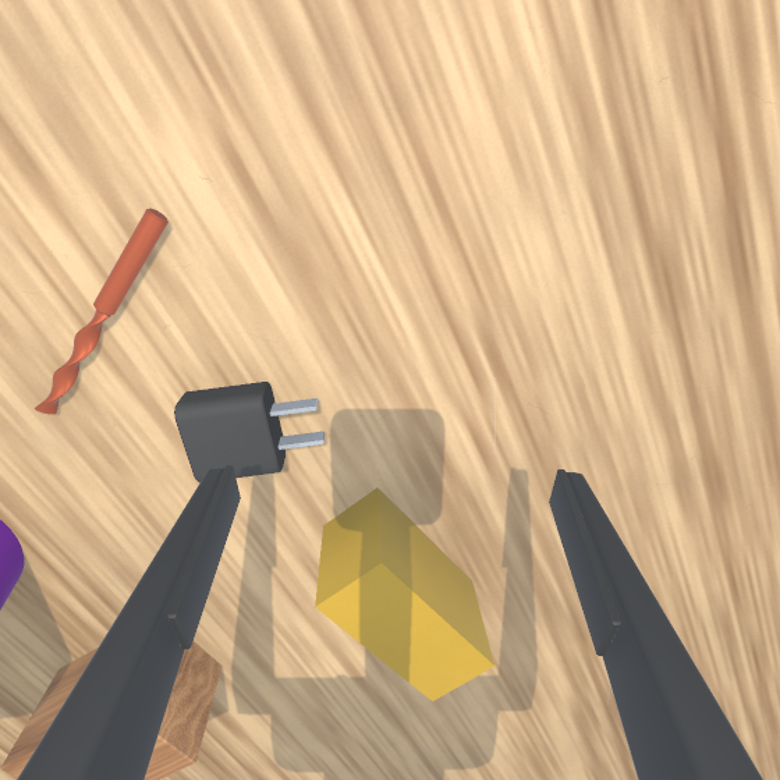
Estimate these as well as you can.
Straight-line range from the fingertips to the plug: 6 centimeters.
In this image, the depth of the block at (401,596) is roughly 16 centimeters.
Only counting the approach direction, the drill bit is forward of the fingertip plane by 4 centimeters.
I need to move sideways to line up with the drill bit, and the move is 9 centimeters left.
